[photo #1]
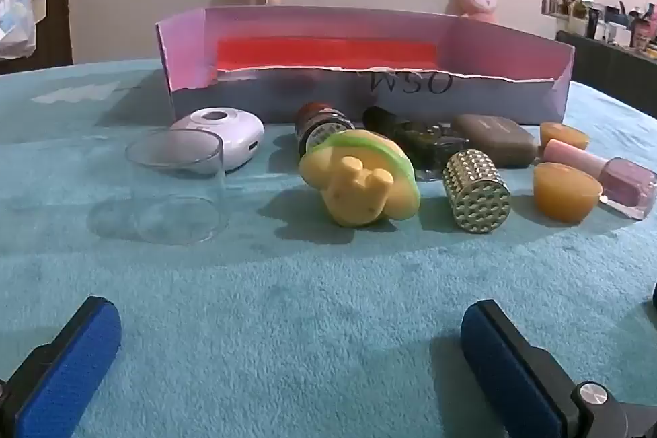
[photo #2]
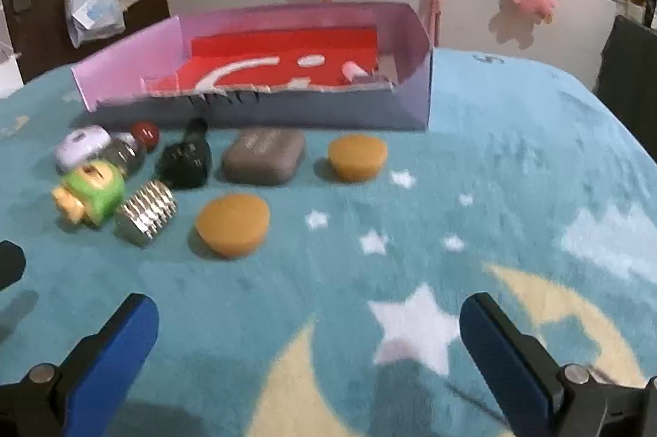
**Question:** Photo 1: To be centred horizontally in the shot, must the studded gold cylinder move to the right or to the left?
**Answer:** left

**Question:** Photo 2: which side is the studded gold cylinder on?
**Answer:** left

